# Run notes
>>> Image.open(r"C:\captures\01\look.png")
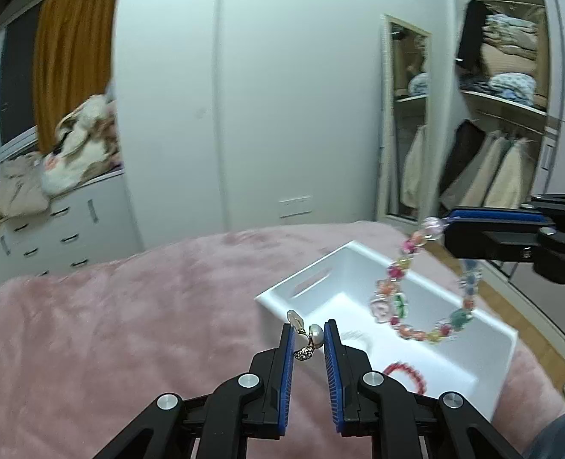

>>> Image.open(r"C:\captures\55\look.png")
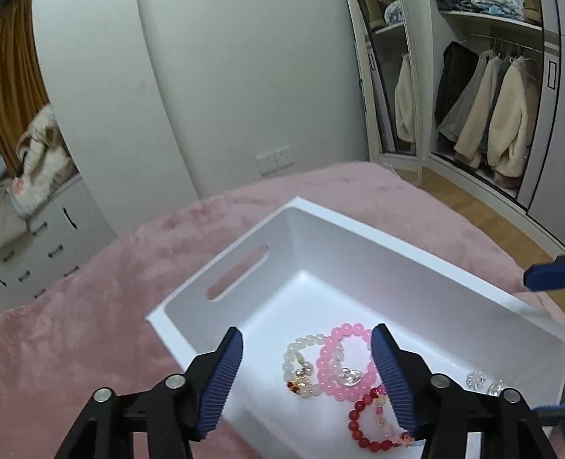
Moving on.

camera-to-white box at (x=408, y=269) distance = 18.6 centimetres
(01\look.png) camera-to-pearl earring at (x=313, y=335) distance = 10.9 centimetres
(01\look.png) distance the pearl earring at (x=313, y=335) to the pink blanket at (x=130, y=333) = 37.1 centimetres
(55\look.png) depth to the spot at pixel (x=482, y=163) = 122.4 centimetres
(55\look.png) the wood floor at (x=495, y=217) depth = 108.8 centimetres
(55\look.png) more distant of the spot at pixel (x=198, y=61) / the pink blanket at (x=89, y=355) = the spot at pixel (x=198, y=61)
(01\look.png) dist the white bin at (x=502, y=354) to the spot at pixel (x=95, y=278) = 75.0 centimetres
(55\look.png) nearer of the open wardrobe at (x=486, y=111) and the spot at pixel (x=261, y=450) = the spot at pixel (x=261, y=450)
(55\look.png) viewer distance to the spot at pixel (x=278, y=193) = 44.9 centimetres
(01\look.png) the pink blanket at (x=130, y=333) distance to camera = 34.7 centimetres
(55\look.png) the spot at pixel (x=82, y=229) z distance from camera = 110.1 centimetres
